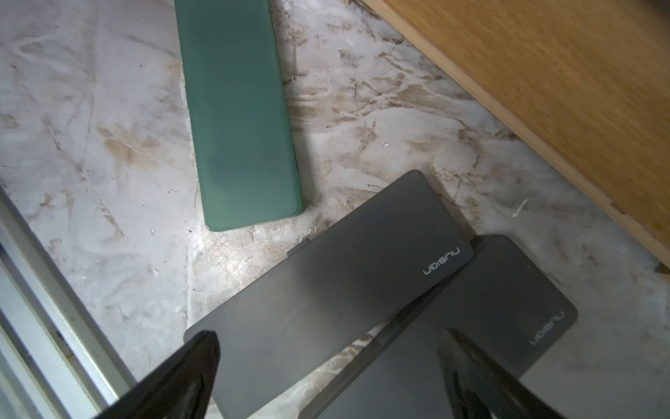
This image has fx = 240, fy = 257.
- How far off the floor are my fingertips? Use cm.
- The fingertips are 8.7cm off the floor.
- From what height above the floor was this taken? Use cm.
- The lens's height over the floor is 18.6cm.
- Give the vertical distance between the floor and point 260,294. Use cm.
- Point 260,294 is 2.5cm above the floor.
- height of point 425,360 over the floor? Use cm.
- Point 425,360 is 2.7cm above the floor.
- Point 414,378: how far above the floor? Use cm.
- Measured up from the floor, point 414,378 is at 2.7cm.
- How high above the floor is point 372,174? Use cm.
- Relative to the floor, the height of point 372,174 is 0.0cm.
